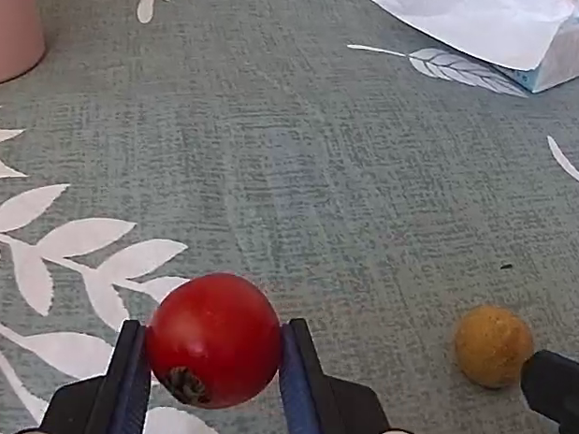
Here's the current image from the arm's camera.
Input: Do you know how wide the glossy red fruit at (217, 334) is (inches)? Round it. Leave out the unit.
Output: 1
Input: Find the depth of the rough yellowish fruit at (492, 339). Measure in inches. Round it. Leave out the unit.
Output: 6
Input: Camera-to-glossy red fruit at (217, 334) range (inches)? Round it. Leave out the unit.
Output: 4
